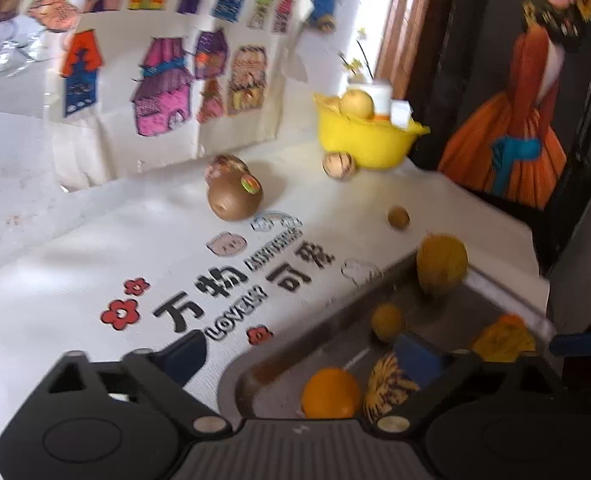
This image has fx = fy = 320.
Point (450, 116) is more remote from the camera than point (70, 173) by 54.2 centimetres.
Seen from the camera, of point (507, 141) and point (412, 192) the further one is point (507, 141).
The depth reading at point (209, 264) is 27.1 centimetres.
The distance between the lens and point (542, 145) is 82.3 centimetres.
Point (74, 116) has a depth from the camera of 22.3 centimetres.
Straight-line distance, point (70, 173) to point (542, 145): 126.7 centimetres.
